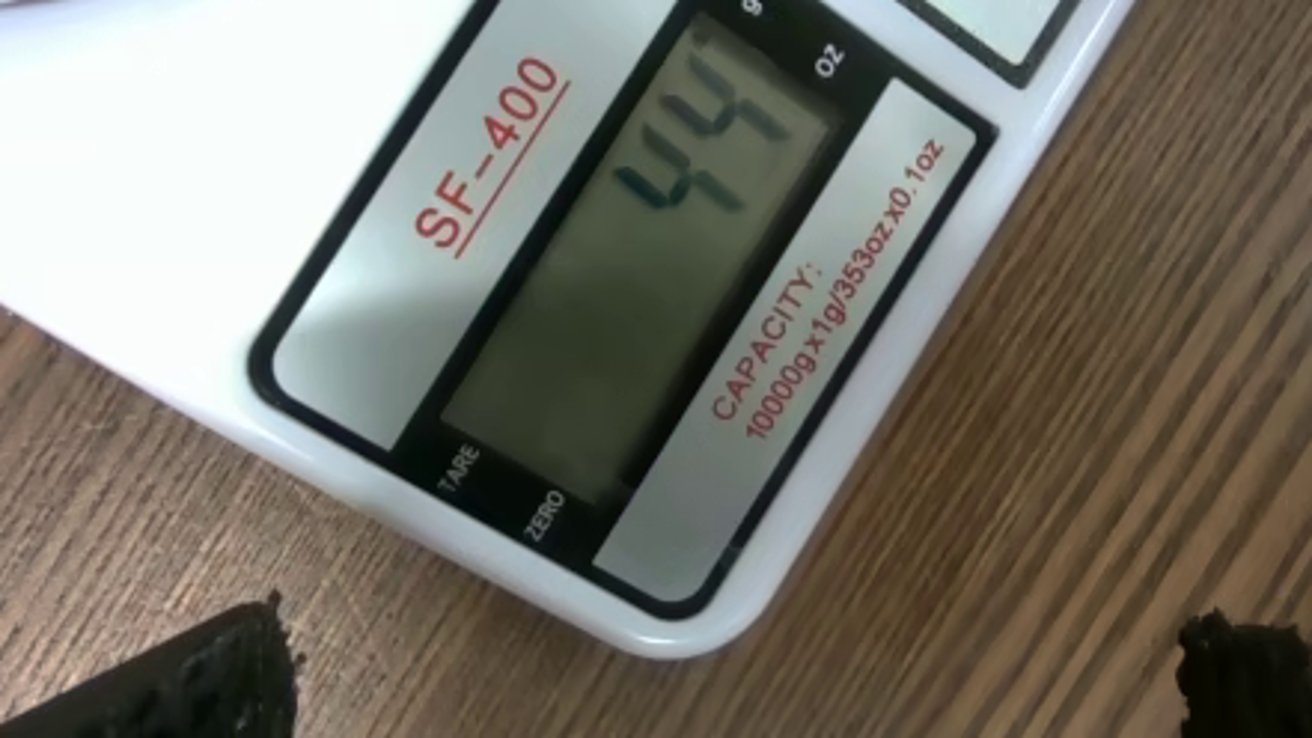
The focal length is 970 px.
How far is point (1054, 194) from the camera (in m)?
0.130
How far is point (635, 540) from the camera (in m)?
0.108
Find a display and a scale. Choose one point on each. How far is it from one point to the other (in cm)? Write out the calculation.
Display: at (572, 382), depth ≈ 10.5 cm
Scale: at (501, 174), depth ≈ 10.2 cm
Gap in the image plane ≈ 2.3 cm
Depth gap = 10.5 − 10.2 = 0.3 cm
Total distance = √(gap in the image plane² + depth gap²) = √(2.3² + 0.3²) = 2.3 cm
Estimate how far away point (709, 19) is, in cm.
10.5
